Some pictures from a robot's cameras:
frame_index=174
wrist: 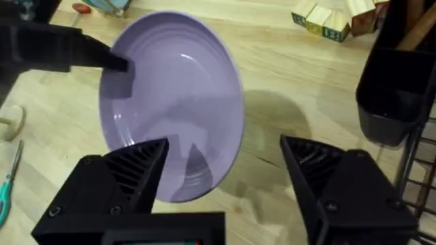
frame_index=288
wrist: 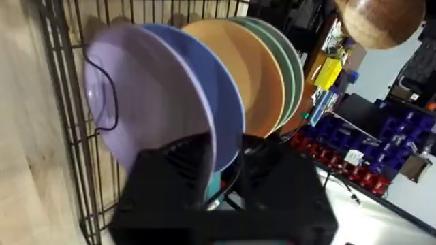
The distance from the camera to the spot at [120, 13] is 10.7 inches.
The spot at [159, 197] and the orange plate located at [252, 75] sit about 8.9 inches from each other.
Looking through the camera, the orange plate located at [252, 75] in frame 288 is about 12.4 inches away.
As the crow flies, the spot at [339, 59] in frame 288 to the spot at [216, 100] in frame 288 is 50.6 inches.
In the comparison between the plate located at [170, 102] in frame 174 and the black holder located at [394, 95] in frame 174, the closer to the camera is the plate.
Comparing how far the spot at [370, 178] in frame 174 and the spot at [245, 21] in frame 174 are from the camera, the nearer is the spot at [370, 178] in frame 174.
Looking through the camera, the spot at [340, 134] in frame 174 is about 14.0 inches away.
